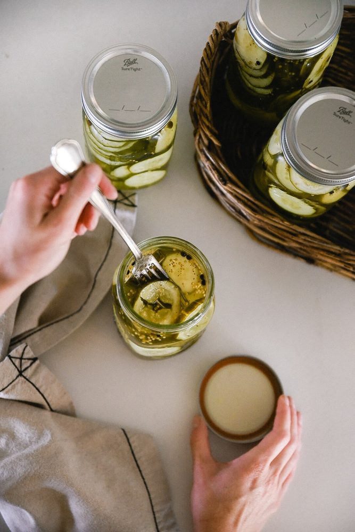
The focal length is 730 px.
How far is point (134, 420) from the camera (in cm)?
79.4
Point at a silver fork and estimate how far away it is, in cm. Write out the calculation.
Pixel: (73, 163)
Edge pixels: (57, 143), (157, 279)
Span in the image = √((157 − 57)² + (279 − 143)²) = 169 px
Actual span ≈ 15.4 cm
Distance from the camera = focal length × actual span ÷ span in the image = 730 × 15.4 ÷ 169 = 66.5 cm
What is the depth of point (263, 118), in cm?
81.4
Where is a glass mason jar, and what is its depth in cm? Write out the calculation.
Pixel: (129, 114)
Edge pixels: (126, 44), (133, 189)
Span in the image = √((133 − 126)² + (189 − 44)²) = 145 px
Actual span ≈ 14.4 cm
Distance from the camera = focal length × actual span ÷ span in the image = 730 × 14.4 ÷ 145 = 72.5 cm
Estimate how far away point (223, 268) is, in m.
0.835
